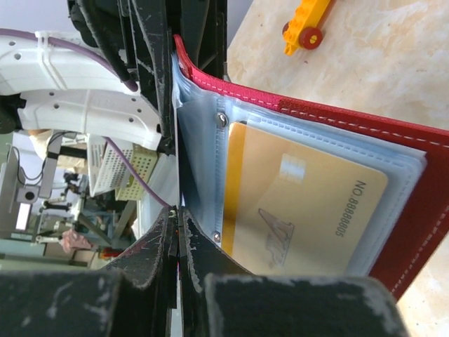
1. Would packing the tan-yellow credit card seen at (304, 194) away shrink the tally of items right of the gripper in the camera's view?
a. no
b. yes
b.
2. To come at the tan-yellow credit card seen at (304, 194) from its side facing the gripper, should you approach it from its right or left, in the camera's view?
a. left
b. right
a.
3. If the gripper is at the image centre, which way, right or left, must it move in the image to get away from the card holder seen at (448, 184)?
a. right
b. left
b.
